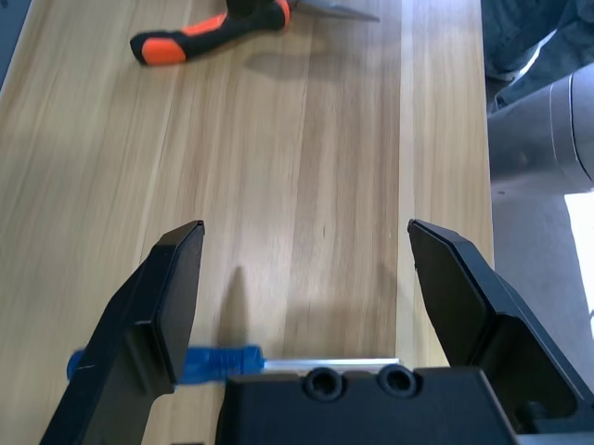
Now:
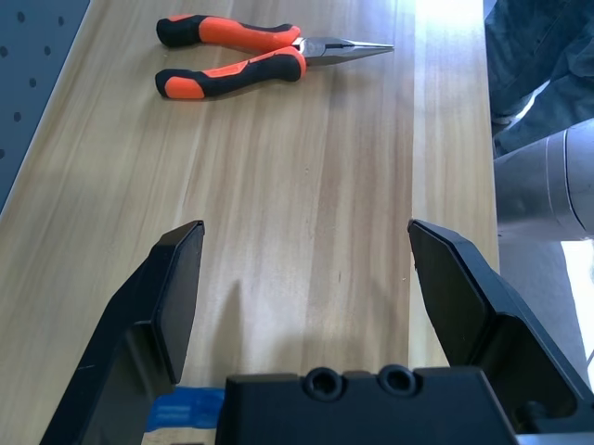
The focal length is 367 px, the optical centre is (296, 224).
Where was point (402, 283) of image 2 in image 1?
[389, 236]
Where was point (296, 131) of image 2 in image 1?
[276, 81]
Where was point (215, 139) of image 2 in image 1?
[191, 93]
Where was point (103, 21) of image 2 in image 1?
out of view
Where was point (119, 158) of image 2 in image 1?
[90, 117]
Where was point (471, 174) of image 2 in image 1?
[463, 121]
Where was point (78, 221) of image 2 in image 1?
[51, 184]
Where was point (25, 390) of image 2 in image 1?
[7, 355]
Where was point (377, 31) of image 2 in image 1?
out of view
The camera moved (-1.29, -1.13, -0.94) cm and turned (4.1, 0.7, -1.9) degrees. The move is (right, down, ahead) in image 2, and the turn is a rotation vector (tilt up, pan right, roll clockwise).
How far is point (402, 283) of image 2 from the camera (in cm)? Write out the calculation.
In image 1: (389, 236)
Lens distortion: small
Corrected for the turn = (389, 236) rotated by (-4.1, -0.7, 1.9) degrees = (384, 265)
Disparity in x = 384 - 402 = -18 px
Pixels from centre = 384 - 296 = 88 px
Depth = (focal length · move right - pixels from centre · move ahead) / disparity = (367 · (-1.29) - 88 · (-0.94)) / (-18) = (-473.43 - (-82.72)) / (-18) = -390.71 / (-18) = 21.7 cm
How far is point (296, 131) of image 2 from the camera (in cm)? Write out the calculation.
In image 1: (276, 81)
Lens distortion: small
Corrected for the turn = (276, 81) rotated by (-4.1, -0.7, 1.9) degrees = (276, 110)
Disparity in y = 110 - 131 = -21 px
Pixels from centre = 110 - 224 = -114 px
Depth = (focal length · move down - pixels from centre · move ahead) / disparity = (367 · (-1.13) - (-114) · (-0.94)) / (-21) = (-414.71 - 107.16) / (-21) = -521.87 / (-21) = 24.9 cm
